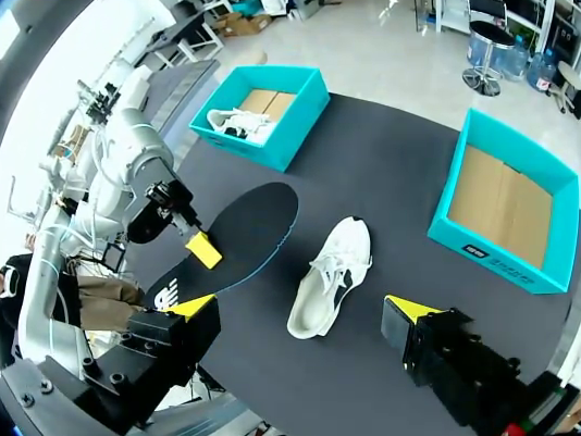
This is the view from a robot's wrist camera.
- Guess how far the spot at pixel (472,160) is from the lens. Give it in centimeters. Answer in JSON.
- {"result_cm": 44.7}
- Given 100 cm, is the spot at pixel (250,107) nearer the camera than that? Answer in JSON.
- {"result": true}
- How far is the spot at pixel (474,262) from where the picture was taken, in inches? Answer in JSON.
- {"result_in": 15.5}
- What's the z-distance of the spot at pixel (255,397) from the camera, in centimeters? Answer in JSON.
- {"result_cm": 49.3}
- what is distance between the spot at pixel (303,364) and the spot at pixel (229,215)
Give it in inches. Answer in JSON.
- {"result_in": 16.9}
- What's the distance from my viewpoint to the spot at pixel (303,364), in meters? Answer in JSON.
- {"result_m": 0.481}
